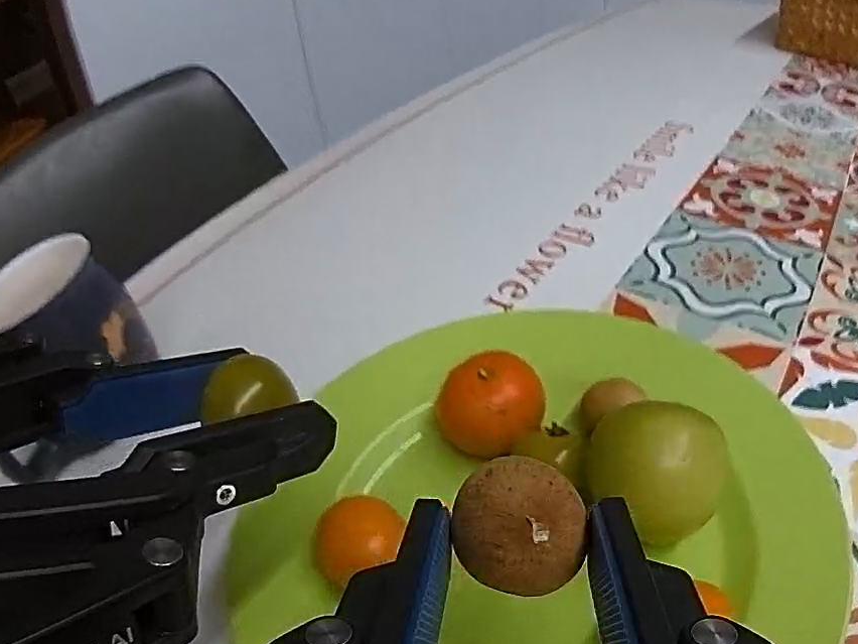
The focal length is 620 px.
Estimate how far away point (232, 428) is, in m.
0.128
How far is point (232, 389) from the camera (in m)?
0.146
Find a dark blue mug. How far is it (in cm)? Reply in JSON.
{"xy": [53, 294], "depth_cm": 22.0}
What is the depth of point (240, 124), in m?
0.473
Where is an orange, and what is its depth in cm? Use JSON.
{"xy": [489, 399], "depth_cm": 22.8}
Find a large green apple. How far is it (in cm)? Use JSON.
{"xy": [658, 458], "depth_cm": 19.0}
